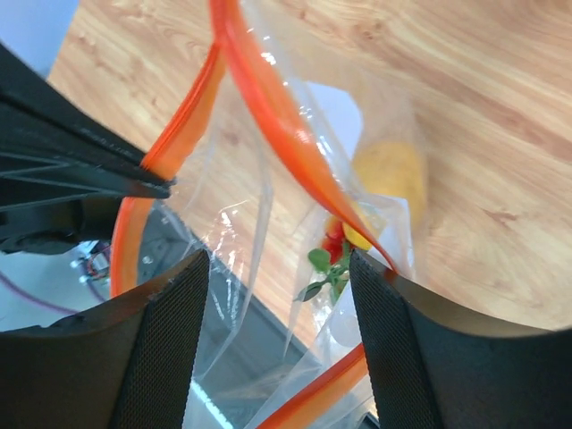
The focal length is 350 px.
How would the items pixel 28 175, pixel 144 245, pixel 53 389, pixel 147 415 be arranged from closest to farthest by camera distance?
pixel 53 389
pixel 147 415
pixel 28 175
pixel 144 245

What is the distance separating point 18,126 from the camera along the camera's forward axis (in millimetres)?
101

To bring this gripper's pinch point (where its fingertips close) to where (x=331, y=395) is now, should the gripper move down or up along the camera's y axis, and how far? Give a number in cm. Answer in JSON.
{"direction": "down", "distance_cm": 4.7}

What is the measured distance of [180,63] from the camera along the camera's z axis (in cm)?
40.7

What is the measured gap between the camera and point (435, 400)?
0.069 metres

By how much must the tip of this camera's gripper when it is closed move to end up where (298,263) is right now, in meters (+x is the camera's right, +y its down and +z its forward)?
(0.017, 0.029, 0.192)

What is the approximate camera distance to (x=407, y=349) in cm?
8.4

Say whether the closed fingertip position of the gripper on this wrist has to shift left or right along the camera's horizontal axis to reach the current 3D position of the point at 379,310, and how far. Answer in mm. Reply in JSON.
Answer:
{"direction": "right", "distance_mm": 31}

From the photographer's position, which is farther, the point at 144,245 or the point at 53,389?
the point at 144,245

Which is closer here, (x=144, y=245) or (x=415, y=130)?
(x=415, y=130)

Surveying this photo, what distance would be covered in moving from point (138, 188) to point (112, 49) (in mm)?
423

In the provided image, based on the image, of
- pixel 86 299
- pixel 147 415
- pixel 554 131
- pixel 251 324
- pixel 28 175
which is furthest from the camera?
pixel 86 299

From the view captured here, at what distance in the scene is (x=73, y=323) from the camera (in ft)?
0.239

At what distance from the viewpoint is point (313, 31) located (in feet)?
1.098

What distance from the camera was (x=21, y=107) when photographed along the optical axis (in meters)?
0.103

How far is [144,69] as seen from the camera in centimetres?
43.3

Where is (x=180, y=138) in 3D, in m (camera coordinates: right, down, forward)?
(-0.039, -0.028, 0.132)

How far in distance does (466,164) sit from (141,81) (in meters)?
0.385

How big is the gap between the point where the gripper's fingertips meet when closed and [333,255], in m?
0.166

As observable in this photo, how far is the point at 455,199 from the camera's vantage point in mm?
280

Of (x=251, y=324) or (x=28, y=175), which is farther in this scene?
(x=251, y=324)

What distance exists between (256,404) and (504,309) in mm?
252

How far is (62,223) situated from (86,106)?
8.80 inches

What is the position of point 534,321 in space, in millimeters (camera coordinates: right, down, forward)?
(190, 81, 256)

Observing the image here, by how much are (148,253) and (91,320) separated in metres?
0.368

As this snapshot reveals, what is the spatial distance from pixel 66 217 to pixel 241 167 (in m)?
0.183

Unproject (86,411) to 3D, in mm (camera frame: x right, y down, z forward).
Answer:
(-36, 36, 62)
